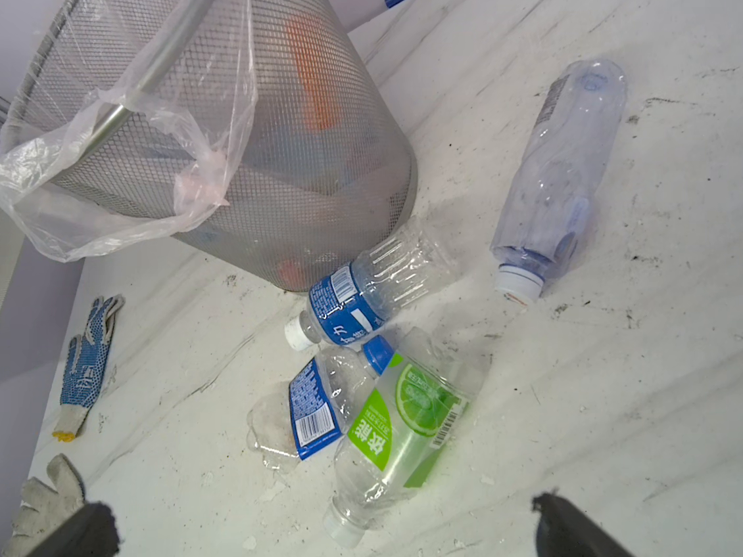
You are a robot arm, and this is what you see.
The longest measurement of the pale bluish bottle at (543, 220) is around 18.7 cm.
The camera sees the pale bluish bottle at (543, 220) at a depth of 32.5 cm.
